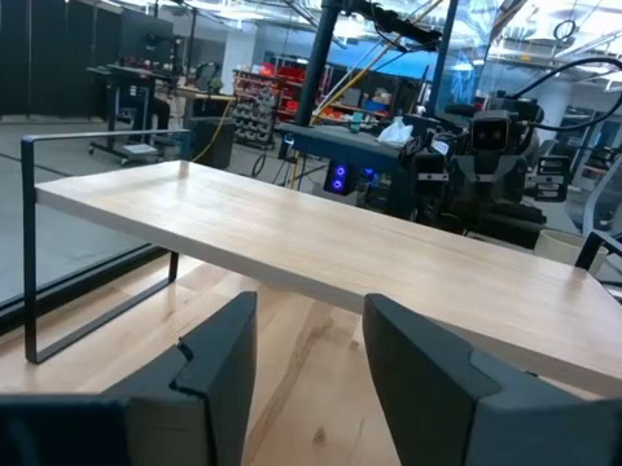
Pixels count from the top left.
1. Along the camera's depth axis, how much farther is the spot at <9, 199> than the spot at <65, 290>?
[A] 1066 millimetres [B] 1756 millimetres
[B] 1756 millimetres
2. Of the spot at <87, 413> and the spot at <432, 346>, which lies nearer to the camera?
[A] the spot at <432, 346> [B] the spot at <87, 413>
[B] the spot at <87, 413>
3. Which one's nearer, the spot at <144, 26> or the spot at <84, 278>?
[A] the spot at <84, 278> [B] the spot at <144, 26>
[A] the spot at <84, 278>
